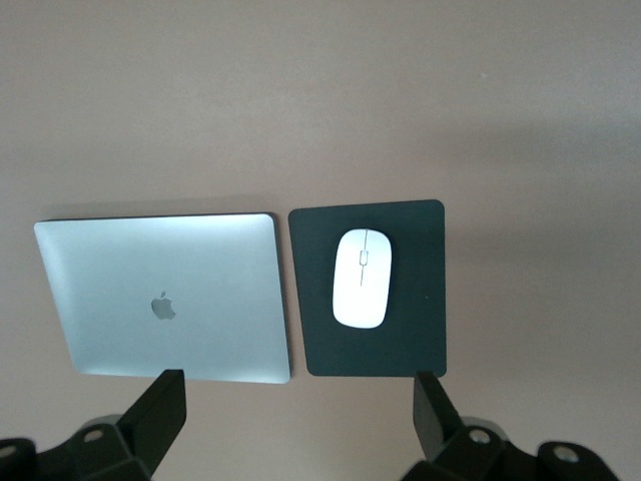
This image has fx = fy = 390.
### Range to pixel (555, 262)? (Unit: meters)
0.394 meters.

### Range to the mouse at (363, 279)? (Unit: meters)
0.414 meters.

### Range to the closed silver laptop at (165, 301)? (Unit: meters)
0.466 meters.

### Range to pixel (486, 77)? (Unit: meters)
0.357 meters.

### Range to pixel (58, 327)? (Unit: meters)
0.515 meters.

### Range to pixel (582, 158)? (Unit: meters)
0.363 meters.

